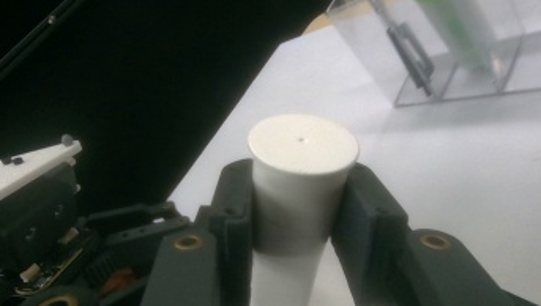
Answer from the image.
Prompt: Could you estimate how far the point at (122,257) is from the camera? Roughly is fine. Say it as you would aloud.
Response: one hundred ninety-one millimetres

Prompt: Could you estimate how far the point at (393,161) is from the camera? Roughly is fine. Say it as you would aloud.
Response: two hundred fifty-seven millimetres

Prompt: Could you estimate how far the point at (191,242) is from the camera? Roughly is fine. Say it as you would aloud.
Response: sixty-eight millimetres

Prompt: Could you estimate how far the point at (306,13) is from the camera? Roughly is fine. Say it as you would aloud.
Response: one thousand four hundred twenty-one millimetres

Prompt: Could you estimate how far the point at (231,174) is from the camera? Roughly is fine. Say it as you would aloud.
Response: ninety millimetres

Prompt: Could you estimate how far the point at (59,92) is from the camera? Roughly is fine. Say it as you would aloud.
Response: one thousand sixty-nine millimetres

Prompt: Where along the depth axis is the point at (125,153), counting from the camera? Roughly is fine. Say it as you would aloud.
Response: one thousand one hundred sixty-six millimetres

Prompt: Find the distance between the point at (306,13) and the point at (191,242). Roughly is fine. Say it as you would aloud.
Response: one thousand four hundred eighty-five millimetres

